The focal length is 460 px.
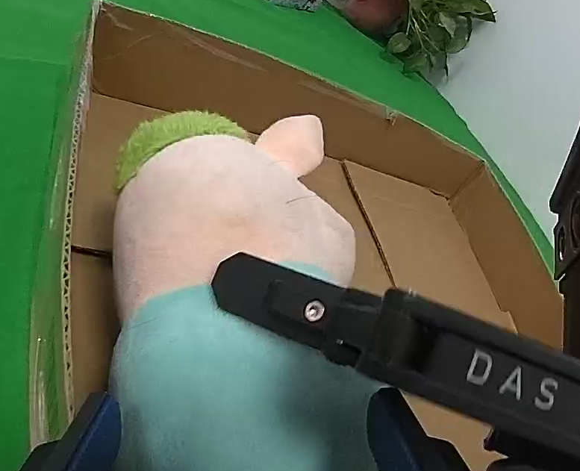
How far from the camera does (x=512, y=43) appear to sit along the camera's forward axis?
1006mm

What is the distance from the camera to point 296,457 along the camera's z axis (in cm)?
10.2

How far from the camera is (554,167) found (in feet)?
3.019

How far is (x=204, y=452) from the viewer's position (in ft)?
0.321

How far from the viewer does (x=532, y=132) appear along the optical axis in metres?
0.971

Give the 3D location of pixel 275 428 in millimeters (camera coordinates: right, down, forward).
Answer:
(-3, 45, 102)

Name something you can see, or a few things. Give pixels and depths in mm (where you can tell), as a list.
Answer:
- plush pig (228, 357): 102 mm
- open cardboard box (408, 148)

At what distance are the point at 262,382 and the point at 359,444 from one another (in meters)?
0.031

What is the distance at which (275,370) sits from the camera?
0.339 feet

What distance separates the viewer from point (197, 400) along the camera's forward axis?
0.099 m

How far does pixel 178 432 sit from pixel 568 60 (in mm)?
1135

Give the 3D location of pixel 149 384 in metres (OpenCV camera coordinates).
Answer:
(-0.032, 0.034, 0.100)

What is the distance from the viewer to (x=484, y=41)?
1.075 m
